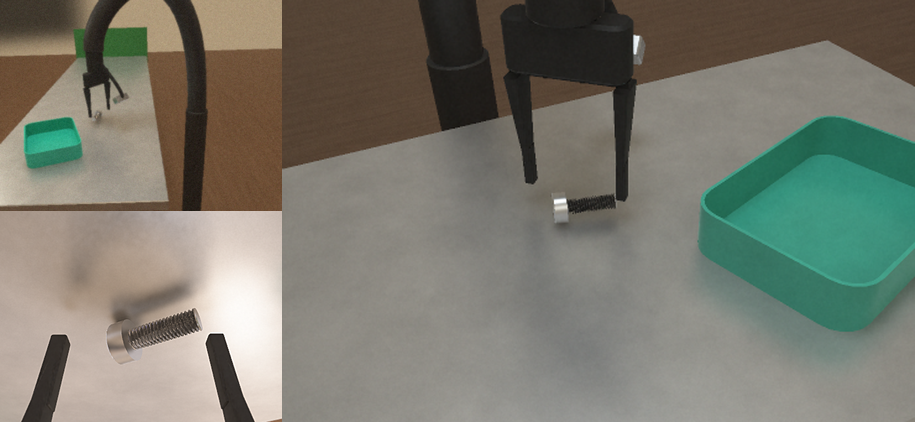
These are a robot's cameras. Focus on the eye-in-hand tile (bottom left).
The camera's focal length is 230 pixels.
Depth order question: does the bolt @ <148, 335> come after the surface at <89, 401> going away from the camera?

no

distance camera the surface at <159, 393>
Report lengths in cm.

about 27.1 cm

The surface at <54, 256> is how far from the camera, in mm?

about 129 mm

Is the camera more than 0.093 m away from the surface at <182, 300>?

yes

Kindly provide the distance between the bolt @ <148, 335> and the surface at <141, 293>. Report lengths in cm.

about 2.8 cm

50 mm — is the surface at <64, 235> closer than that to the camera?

no

